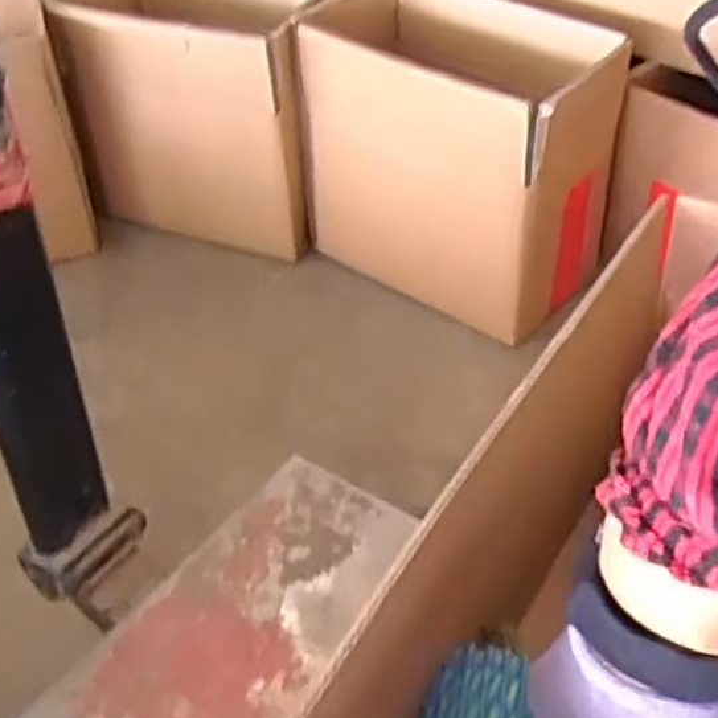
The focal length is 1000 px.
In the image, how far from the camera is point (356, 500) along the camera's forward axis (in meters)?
0.687

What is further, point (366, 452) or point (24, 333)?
point (366, 452)

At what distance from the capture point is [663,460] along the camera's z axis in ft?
1.109

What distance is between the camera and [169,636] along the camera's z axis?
1.991 ft

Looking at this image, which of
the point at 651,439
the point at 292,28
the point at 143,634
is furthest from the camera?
the point at 292,28

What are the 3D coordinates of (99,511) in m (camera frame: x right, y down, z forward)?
(-0.167, 0.098, 0.649)

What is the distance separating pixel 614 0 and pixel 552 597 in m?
0.562

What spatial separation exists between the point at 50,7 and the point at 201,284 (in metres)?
0.306

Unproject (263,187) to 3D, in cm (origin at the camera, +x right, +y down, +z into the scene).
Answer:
(-9.3, -16.8, 97.4)

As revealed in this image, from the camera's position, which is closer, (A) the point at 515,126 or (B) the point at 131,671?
(B) the point at 131,671

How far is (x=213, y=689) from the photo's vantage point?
1.903 feet

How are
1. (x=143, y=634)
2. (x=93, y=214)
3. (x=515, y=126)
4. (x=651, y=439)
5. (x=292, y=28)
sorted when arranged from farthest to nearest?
(x=93, y=214) > (x=292, y=28) > (x=515, y=126) > (x=143, y=634) > (x=651, y=439)

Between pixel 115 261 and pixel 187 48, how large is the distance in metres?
0.243

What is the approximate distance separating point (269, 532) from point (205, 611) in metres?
0.073

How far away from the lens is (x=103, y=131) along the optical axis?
103.7cm

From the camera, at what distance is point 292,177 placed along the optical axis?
3.137ft

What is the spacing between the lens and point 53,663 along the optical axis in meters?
0.694

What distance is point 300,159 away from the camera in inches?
37.19

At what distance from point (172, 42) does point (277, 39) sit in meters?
0.104

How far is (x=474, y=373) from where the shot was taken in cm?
84.5

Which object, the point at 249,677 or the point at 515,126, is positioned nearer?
the point at 249,677

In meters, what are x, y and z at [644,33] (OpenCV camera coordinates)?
(0.253, -0.288, 0.881)

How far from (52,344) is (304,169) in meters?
0.433
